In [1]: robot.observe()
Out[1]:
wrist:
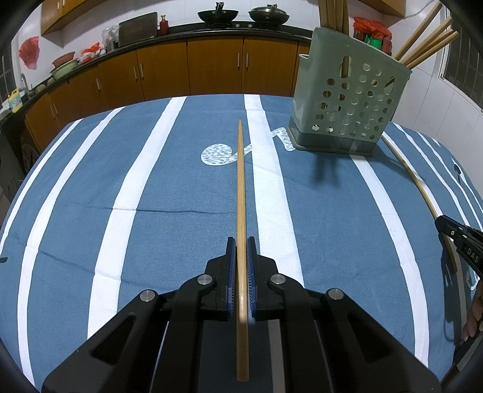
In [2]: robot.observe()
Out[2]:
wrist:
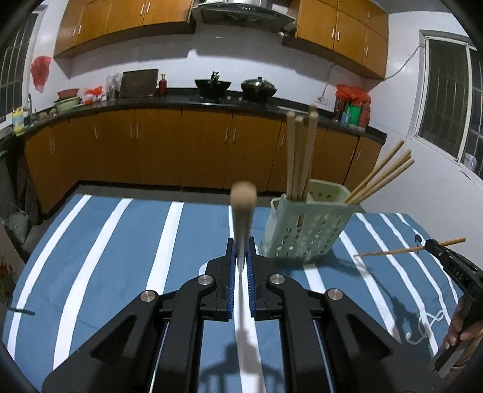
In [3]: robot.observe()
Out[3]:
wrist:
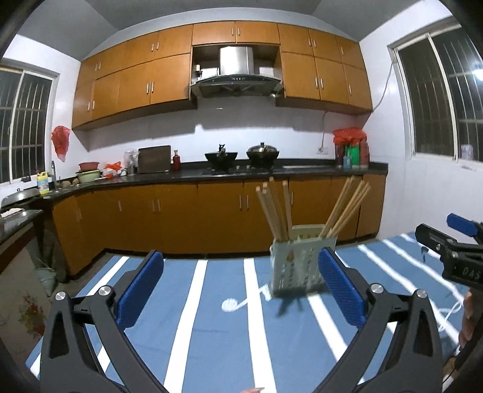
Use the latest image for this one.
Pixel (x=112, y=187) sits 1481 mm from the camera.
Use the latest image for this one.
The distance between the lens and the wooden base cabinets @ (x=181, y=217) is 1575 mm.
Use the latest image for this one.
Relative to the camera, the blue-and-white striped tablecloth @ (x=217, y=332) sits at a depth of 273 mm.
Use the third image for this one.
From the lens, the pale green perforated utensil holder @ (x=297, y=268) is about 350 mm away.
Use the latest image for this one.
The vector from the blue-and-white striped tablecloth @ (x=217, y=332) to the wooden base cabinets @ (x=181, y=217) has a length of 1389 mm.
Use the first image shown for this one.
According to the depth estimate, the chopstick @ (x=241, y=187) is 160 mm from the camera.
